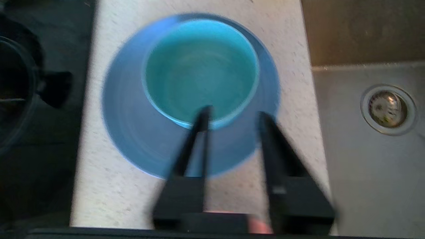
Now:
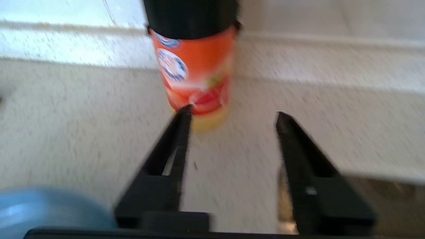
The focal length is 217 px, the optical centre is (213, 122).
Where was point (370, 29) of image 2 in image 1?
out of view
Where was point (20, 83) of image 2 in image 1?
out of view
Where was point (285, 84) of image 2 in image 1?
out of view
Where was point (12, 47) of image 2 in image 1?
out of view
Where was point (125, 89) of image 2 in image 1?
out of view
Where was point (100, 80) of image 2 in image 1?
out of view
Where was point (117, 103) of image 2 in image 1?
out of view
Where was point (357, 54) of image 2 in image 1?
out of view
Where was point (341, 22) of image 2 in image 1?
out of view
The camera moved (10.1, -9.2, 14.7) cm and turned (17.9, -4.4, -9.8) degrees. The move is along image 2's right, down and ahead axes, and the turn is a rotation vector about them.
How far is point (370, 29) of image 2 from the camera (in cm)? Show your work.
Match in image 1: out of view, so can't triangulate
Depth by eye ≈ 18.3 cm
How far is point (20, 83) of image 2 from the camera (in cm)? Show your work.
Match in image 1: out of view, so can't triangulate
Depth by eye ≈ 23.9 cm
